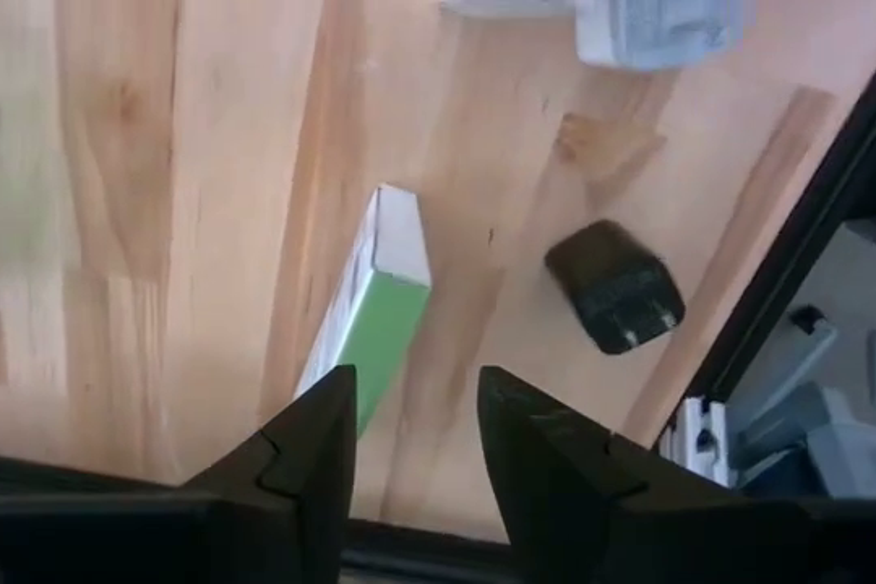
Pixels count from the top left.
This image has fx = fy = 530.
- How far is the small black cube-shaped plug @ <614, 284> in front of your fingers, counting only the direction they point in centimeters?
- 6.1 cm
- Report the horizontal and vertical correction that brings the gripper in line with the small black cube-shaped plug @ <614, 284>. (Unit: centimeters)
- Right by 6.7 cm and up by 0.2 cm
